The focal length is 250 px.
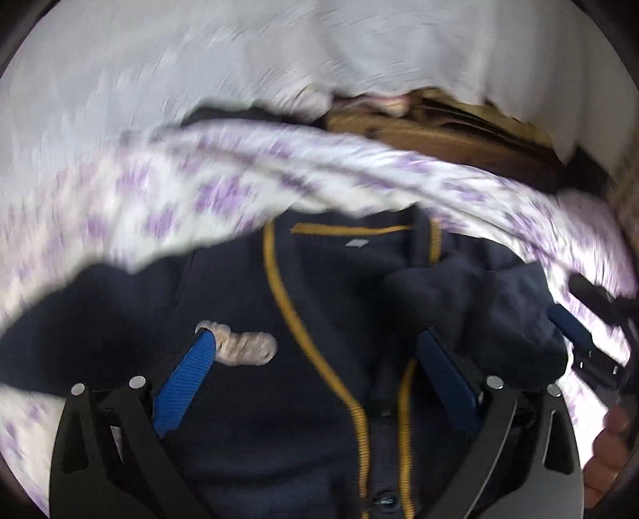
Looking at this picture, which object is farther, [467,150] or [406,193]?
[467,150]

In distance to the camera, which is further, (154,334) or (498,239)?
(498,239)

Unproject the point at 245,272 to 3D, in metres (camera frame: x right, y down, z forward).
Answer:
(-0.056, 0.008, 0.189)

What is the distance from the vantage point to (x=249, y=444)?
4.23 inches

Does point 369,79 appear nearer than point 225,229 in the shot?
No

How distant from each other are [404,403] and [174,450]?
0.473ft

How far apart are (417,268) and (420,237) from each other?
33 millimetres

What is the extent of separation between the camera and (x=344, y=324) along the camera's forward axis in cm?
16.8

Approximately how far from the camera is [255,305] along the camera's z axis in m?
0.17

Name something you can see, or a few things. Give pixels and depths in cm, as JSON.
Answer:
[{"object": "pale embroidered badge", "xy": [243, 347], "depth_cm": 15.0}, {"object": "bedsheet", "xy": [131, 207], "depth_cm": 23.2}]

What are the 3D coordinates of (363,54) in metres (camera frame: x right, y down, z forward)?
(0.082, -0.363, 0.309)

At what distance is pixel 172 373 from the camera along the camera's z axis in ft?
0.23

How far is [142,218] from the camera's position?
0.745 feet

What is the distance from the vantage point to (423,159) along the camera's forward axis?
272 mm

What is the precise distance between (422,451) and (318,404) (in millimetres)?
73

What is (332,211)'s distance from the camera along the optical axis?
0.750 ft

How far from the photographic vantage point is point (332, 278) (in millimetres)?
192

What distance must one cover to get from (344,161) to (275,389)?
0.23 metres
